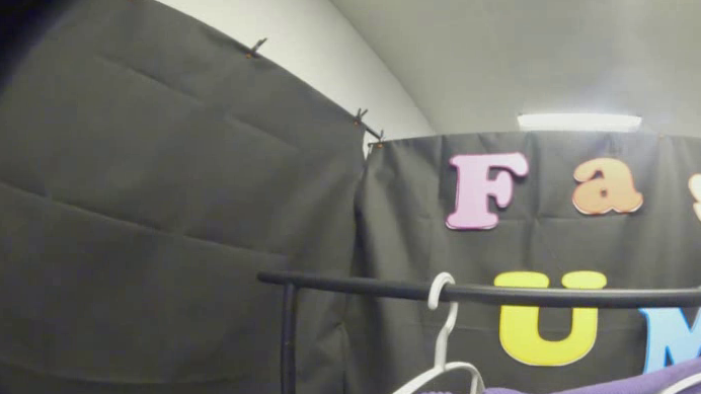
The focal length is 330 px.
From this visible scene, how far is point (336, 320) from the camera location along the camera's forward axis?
97.6 centimetres

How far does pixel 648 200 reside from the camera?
675 millimetres

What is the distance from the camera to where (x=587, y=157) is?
85.7 centimetres

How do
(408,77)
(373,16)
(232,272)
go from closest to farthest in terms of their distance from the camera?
(232,272) → (373,16) → (408,77)

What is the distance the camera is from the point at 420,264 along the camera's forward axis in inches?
38.06

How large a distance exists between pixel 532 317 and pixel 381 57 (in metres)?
2.056

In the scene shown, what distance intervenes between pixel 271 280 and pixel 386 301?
0.647 m

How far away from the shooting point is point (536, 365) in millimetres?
632

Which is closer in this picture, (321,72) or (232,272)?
(232,272)

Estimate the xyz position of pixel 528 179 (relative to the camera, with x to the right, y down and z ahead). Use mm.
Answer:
(562, -80, 927)

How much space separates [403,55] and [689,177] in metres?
1.861

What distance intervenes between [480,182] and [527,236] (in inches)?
10.19

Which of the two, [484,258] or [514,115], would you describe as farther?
[514,115]

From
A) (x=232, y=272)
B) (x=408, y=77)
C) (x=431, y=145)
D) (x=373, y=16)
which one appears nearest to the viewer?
(x=232, y=272)

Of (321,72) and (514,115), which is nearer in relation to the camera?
(321,72)

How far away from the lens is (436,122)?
8.580ft

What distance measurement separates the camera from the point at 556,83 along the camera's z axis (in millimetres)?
1800

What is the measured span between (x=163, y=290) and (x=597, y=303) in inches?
31.33

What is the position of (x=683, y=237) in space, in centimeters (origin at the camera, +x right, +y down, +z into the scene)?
(94.6, 8.2, 55.5)

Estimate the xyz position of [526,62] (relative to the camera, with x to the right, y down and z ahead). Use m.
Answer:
(1.055, -1.072, 1.738)

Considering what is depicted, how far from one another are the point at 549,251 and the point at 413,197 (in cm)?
49.5

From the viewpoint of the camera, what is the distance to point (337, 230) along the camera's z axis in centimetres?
111.5

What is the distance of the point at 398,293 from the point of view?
28.3 cm
